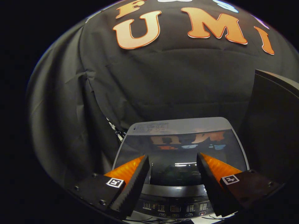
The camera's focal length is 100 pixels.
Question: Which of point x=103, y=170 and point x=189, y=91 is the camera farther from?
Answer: point x=103, y=170

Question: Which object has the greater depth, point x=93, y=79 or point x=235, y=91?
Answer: point x=93, y=79

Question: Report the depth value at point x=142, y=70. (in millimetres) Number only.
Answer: 557

